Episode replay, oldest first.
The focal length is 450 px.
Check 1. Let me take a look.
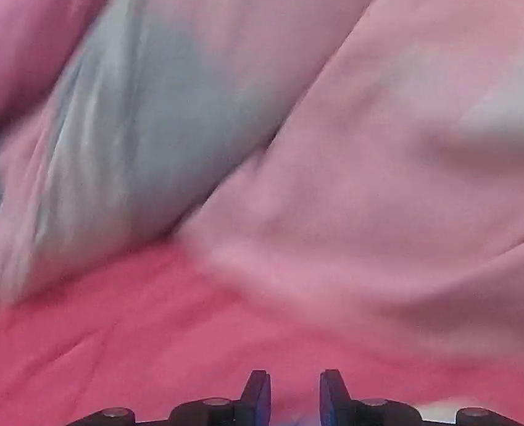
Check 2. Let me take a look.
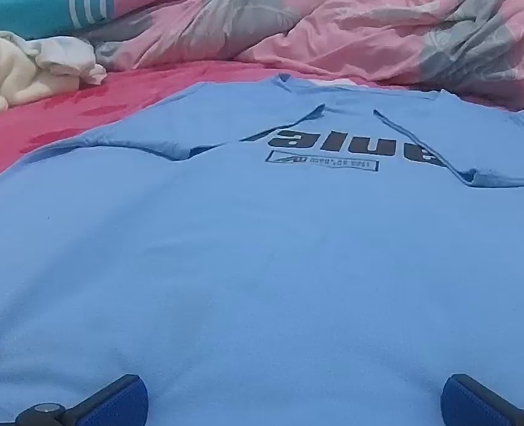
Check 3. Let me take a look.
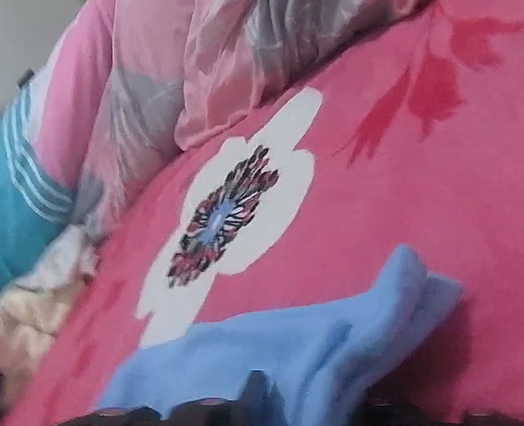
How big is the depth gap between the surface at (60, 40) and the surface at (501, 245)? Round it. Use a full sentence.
From the viewpoint, the surface at (60, 40) is farther than the surface at (501, 245) by approximately 26 in.
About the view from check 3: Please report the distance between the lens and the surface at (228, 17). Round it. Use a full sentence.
Seen from the camera, the surface at (228, 17) lies at a depth of 18 in.
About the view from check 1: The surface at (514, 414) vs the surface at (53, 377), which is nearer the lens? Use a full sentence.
Of the surface at (514, 414) and the surface at (53, 377), nearest the camera position is the surface at (514, 414).
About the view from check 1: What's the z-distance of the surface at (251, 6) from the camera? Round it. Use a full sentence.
The estimated depth of the surface at (251, 6) from the camera is 9 in.
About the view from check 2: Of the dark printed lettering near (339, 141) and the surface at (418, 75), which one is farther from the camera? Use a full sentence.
Between the surface at (418, 75) and the dark printed lettering near (339, 141), the greater distance from the camera belongs to the surface at (418, 75).
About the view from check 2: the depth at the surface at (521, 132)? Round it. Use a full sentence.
Measured from the camera, the surface at (521, 132) is 16 in away.
